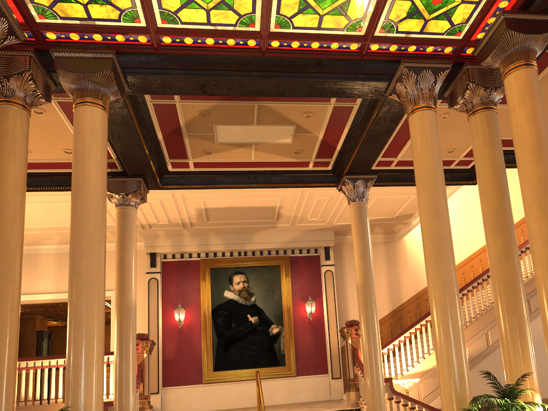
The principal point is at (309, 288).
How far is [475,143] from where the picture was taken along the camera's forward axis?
591 centimetres

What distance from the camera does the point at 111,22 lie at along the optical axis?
5084 millimetres

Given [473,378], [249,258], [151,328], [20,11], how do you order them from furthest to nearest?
1. [249,258]
2. [151,328]
3. [473,378]
4. [20,11]

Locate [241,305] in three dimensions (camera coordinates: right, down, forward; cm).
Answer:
(-193, 49, 1304)

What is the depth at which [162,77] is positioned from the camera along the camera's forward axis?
18.4 feet

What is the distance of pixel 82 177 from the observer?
4.94 metres

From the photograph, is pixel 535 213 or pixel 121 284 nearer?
pixel 535 213

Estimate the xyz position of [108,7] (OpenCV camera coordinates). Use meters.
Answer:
(-2.16, -2.95, 4.88)

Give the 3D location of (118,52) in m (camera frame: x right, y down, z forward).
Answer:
(-2.30, -2.77, 5.47)

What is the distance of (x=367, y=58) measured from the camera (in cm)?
593

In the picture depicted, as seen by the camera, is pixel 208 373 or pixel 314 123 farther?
pixel 208 373

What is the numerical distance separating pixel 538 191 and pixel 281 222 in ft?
27.1

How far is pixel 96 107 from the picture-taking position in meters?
5.14

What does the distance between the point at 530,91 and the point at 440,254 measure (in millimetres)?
1961

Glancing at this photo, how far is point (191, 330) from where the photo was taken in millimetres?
12713

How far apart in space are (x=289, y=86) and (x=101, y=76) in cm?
221

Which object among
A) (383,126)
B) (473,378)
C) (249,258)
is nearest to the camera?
(383,126)

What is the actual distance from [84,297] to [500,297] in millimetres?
4606

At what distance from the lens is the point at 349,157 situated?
833cm

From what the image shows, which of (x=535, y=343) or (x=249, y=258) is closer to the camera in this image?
(x=535, y=343)

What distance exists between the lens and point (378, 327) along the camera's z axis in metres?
8.46

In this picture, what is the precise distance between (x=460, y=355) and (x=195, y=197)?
7229 mm

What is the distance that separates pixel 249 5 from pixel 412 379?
696 cm
